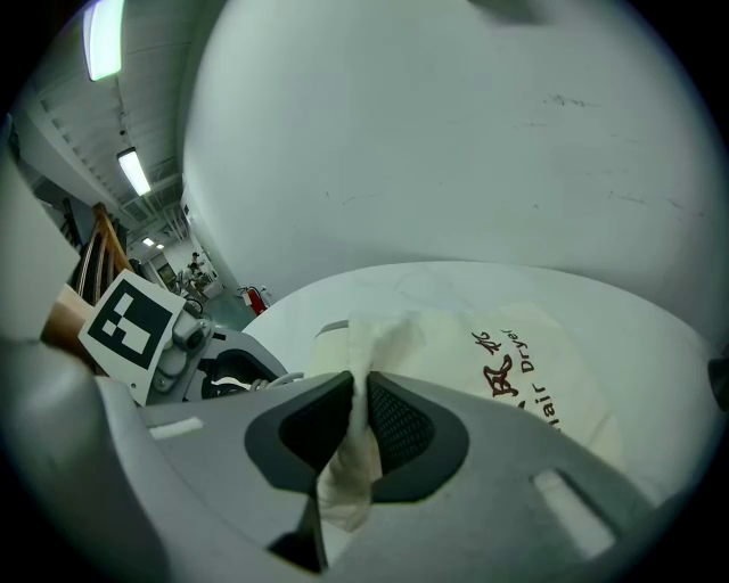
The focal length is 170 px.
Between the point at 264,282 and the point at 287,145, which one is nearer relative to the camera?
the point at 287,145

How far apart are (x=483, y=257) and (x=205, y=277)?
5023mm

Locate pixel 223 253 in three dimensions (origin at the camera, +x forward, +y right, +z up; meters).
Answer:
(1.795, -1.762, 0.434)

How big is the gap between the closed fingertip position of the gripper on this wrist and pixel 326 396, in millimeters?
32

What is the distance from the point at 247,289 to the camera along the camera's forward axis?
1.701 metres

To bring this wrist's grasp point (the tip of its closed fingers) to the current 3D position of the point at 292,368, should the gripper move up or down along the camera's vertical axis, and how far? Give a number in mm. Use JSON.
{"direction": "down", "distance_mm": 85}

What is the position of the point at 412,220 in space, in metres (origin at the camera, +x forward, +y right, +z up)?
(0.379, 0.115, 0.158)

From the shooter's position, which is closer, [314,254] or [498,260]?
[498,260]

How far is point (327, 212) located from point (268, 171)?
13.40 inches

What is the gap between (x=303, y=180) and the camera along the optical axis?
0.487 metres

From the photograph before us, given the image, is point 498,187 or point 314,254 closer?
point 498,187

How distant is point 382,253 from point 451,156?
0.298 metres

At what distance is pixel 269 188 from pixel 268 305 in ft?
4.916

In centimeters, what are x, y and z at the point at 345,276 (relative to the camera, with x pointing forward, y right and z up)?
(47.9, -5.1, 3.3)

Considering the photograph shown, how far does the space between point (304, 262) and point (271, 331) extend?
18.47 inches

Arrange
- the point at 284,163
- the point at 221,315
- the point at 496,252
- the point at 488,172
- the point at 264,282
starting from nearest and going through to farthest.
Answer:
the point at 488,172 < the point at 496,252 < the point at 284,163 < the point at 264,282 < the point at 221,315

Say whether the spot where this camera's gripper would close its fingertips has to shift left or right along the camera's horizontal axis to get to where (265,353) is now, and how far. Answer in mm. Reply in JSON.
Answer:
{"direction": "left", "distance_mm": 105}

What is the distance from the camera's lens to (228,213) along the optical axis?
1.033 metres

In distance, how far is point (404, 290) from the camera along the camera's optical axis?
0.345m

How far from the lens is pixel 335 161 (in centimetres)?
39.0

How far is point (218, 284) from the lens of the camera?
3350 mm

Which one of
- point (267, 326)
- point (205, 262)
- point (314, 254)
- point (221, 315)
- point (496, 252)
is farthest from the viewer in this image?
point (205, 262)

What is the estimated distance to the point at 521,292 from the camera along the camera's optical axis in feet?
0.786

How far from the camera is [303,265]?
798mm

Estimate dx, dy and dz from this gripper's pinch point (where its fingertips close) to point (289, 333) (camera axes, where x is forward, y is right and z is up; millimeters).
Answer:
(237, -151, -44)

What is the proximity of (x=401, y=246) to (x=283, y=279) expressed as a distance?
0.885m

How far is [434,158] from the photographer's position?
27.4cm
